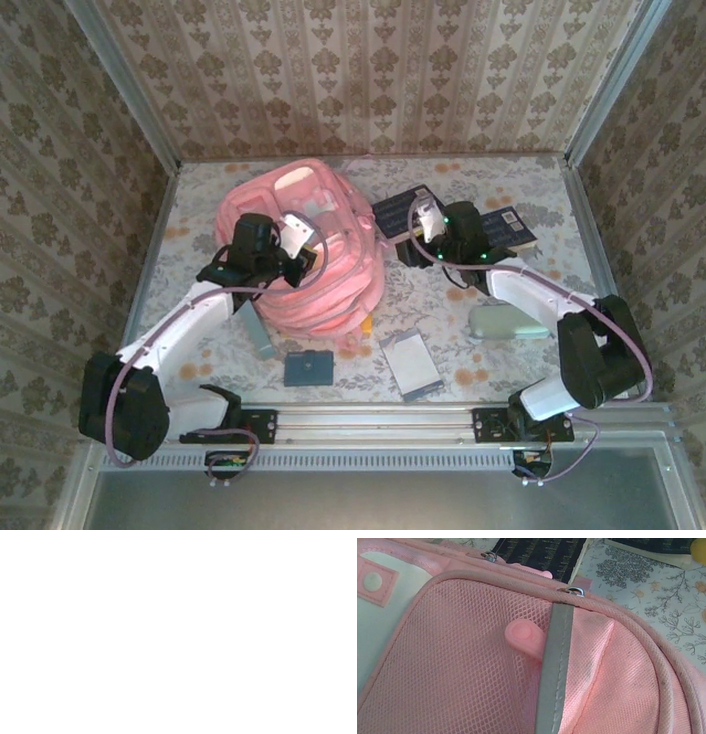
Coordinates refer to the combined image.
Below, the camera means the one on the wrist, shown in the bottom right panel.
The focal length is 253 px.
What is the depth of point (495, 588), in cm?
13.5
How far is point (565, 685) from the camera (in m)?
0.105
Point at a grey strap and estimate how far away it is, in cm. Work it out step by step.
Position in the image: (554, 681)
Endpoints: (539, 690), (564, 693)
Apparent size = sqrt((564 - 539)^2 + (693 - 690)^2) = 25 px
True size ≈ 1.0 cm
Depth = focal length * true size / apparent size = 253 * 1.0 / 25 = 10.1 cm
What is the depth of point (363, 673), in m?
0.144
